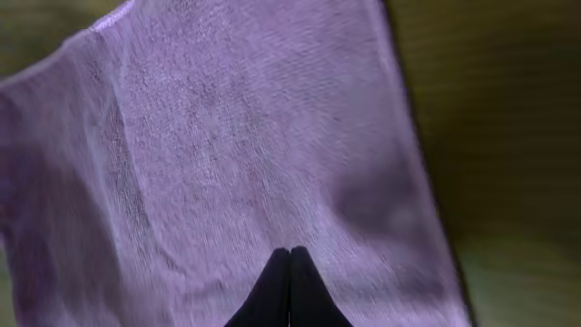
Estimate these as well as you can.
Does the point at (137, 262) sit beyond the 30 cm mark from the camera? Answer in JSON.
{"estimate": false}
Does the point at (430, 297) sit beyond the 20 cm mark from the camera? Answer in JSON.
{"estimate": false}
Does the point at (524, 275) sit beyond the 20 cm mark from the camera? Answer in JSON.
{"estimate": false}
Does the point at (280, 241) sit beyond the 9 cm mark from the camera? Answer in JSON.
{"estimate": true}
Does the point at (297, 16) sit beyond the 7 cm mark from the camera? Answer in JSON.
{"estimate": true}
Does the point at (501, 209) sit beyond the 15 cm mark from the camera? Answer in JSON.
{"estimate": false}
